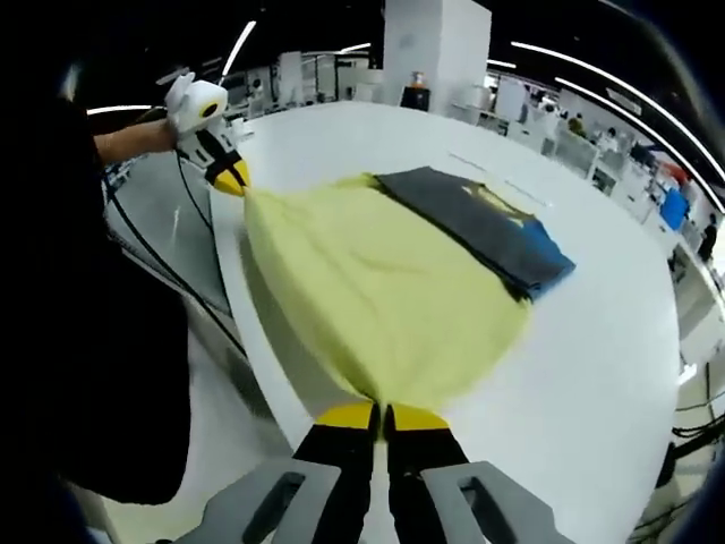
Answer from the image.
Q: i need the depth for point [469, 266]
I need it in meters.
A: about 0.257 m
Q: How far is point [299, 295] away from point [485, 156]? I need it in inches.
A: about 26.1 in
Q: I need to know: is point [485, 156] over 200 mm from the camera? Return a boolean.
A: true
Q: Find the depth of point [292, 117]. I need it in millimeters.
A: about 1046 mm
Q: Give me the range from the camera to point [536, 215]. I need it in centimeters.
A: about 35.9 cm
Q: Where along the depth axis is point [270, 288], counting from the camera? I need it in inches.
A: about 8.0 in
